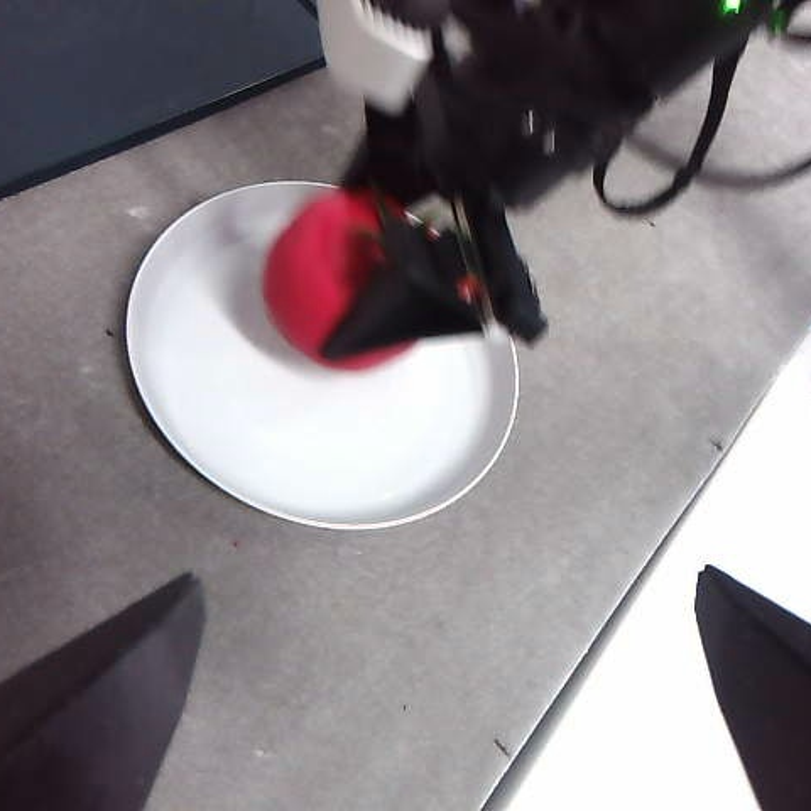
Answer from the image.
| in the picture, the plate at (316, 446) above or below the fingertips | above |
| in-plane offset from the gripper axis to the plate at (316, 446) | 6 centimeters to the left / 7 centimeters down |
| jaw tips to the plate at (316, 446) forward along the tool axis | 22 centimeters |
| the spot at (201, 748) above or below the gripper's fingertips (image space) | below |
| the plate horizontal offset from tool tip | 6 centimeters to the left |
